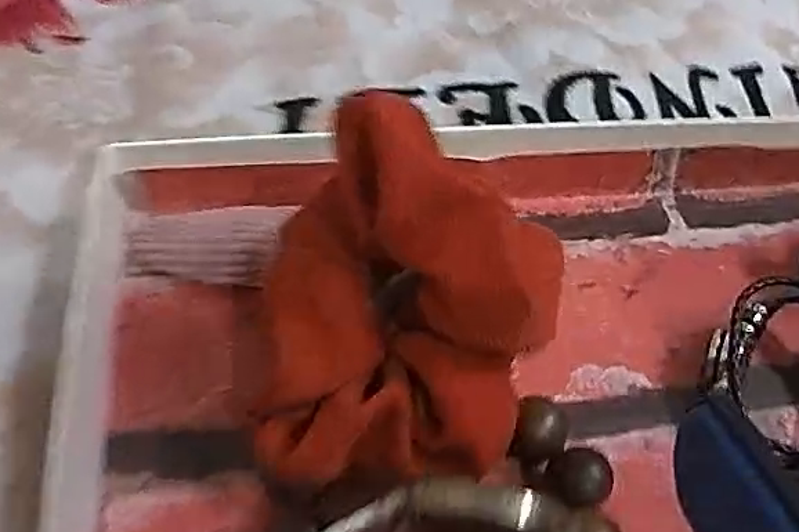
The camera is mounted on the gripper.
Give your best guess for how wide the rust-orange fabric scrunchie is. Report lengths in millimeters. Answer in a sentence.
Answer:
My estimate is 65 mm.
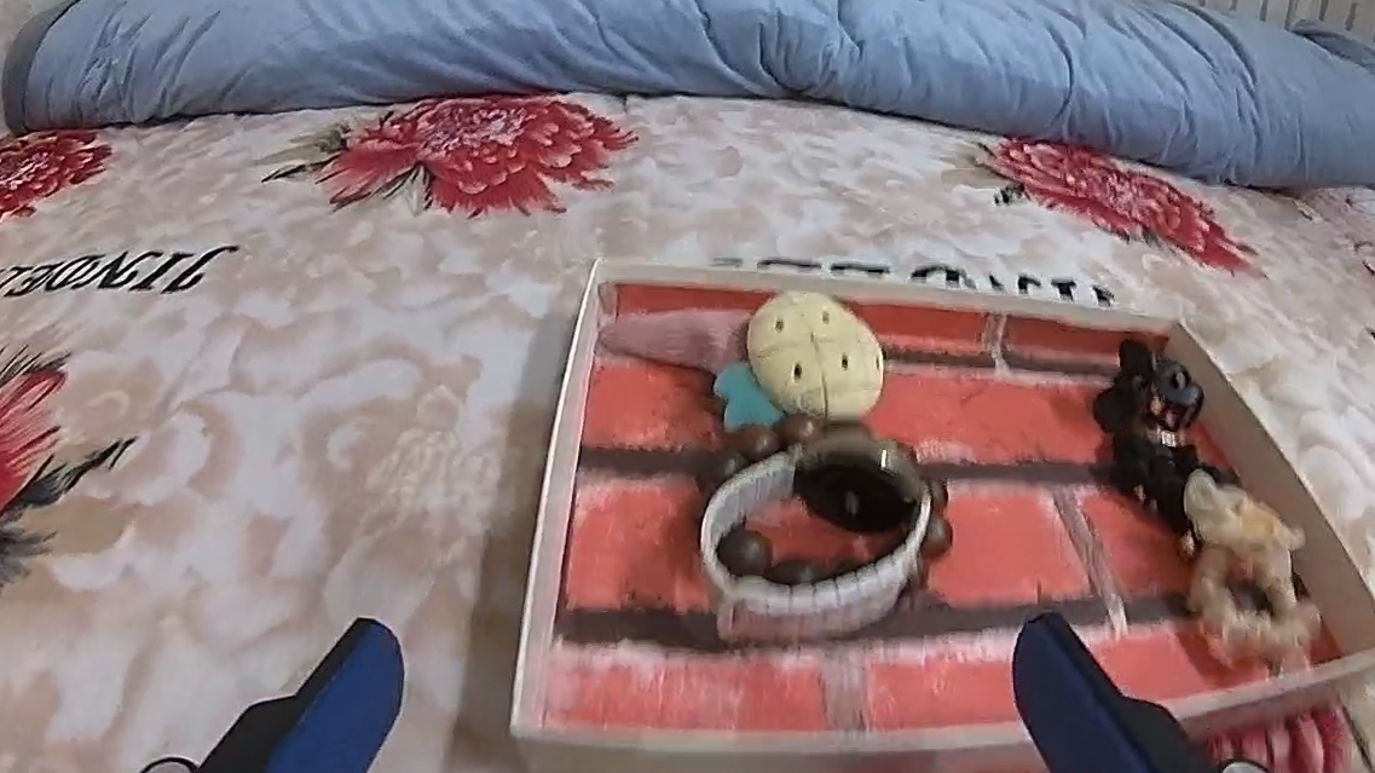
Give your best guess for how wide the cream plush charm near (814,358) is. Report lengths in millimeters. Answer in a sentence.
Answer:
My estimate is 57 mm.
